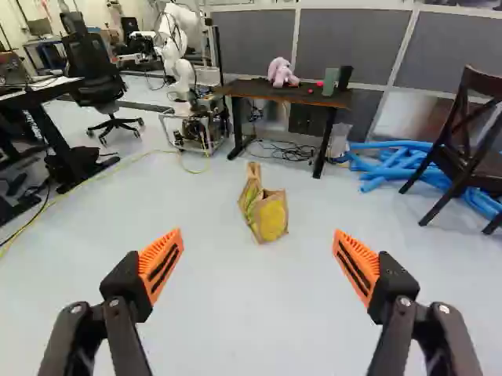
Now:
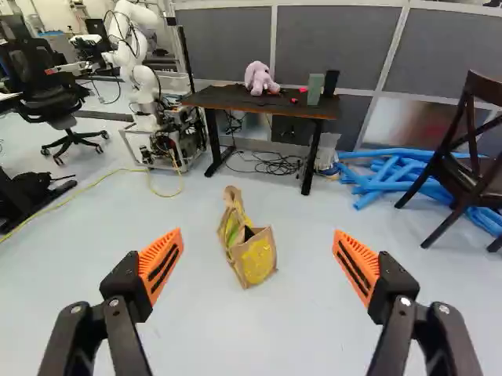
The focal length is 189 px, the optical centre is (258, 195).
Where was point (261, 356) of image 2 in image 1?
[271, 290]
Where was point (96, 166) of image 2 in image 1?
[134, 147]
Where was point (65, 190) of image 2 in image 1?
[111, 164]
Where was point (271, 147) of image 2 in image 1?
[288, 137]
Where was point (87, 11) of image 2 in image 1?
[122, 10]
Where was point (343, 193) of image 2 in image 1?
[352, 179]
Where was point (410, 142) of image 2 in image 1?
[419, 136]
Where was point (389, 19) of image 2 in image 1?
[400, 21]
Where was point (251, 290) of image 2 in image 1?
[264, 245]
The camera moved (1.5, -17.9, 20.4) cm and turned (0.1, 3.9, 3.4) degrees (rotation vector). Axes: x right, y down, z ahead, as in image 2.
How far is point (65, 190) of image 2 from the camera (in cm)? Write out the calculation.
Match in image 1: (111, 164)
Lens distortion: too large to triangulate
Depth by eye ≈ 157.2 cm
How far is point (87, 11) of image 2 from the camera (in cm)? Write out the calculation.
Match in image 1: (122, 10)
Lens distortion: too large to triangulate
Depth by eye ≈ 557.0 cm
